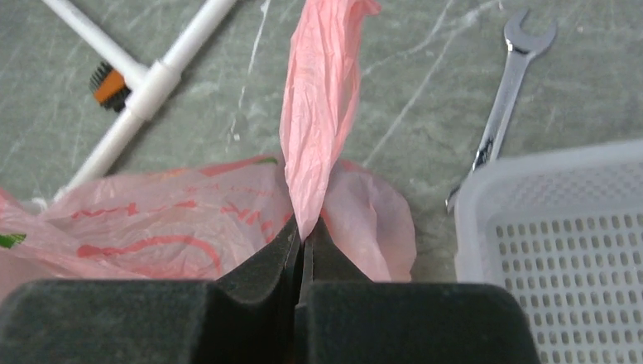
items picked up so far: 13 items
How far off is the metal wrench near x=506, y=86 from the point at x=402, y=86, in millimeters? -> It's about 100 millimeters.
Checking: how far is the point at x=136, y=146 from the point at x=384, y=41, in millimeters? -> 323 millimeters or so.
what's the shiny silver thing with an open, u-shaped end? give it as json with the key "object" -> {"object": "wrench"}
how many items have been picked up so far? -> 13 items
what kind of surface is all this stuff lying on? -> a grey surface with pale streaks
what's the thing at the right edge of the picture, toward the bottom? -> it's a light grey plastic basket with small holes in it.
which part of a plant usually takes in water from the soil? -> the roots
